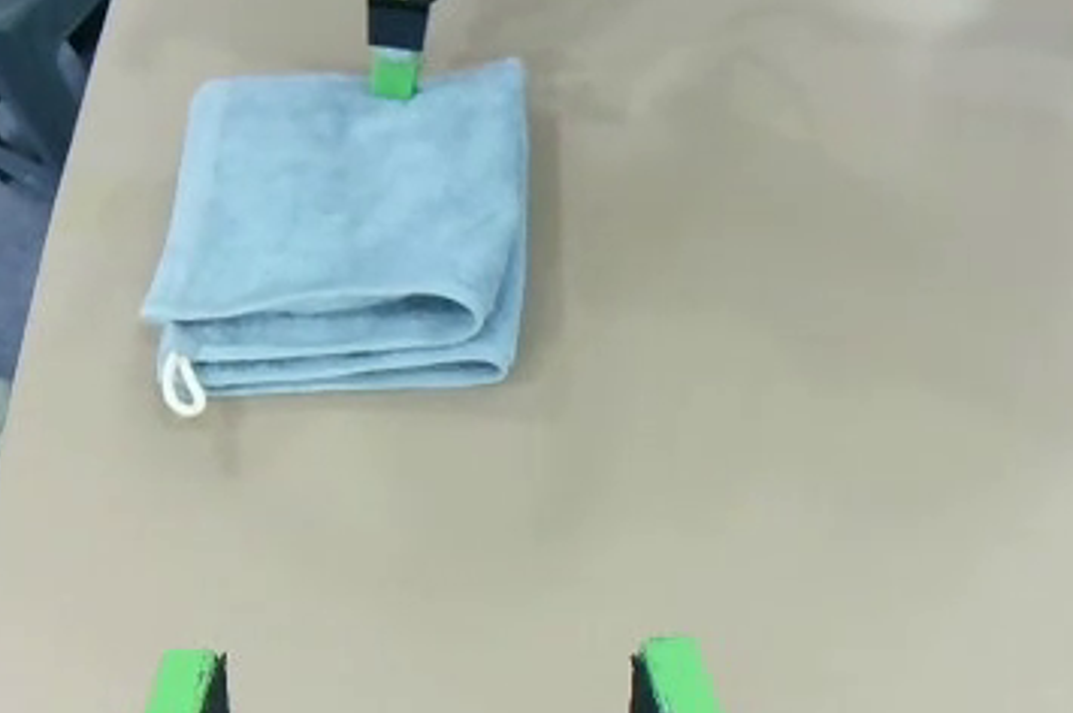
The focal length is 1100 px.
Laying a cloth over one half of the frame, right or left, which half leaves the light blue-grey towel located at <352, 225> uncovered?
right
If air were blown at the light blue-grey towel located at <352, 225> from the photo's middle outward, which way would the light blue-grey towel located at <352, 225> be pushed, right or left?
left
